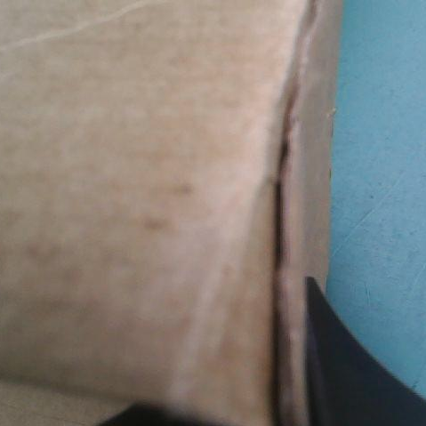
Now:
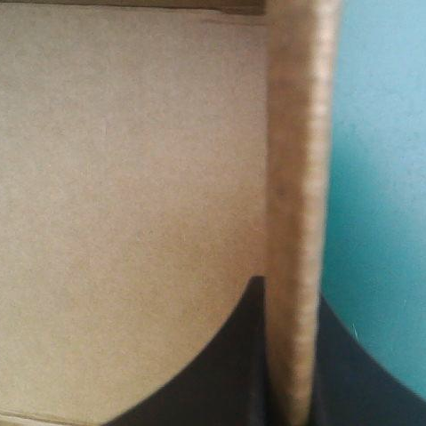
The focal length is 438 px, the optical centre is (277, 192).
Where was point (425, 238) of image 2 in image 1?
out of view
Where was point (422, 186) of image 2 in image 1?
out of view
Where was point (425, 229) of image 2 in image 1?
out of view
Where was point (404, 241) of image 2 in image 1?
out of view
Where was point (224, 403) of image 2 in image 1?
on the gripper
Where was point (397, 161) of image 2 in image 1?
out of view
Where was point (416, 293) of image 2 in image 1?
out of view
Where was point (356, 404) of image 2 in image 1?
on the gripper
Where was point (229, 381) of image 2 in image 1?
on the gripper
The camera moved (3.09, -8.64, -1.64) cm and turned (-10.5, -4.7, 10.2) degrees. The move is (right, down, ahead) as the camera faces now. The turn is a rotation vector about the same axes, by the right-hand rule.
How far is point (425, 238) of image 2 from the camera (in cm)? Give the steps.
In image 1: out of view, so can't triangulate
Estimated depth ≈ 26.4 cm
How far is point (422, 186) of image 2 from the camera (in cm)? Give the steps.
In image 1: out of view, so can't triangulate
Estimated depth ≈ 26.5 cm
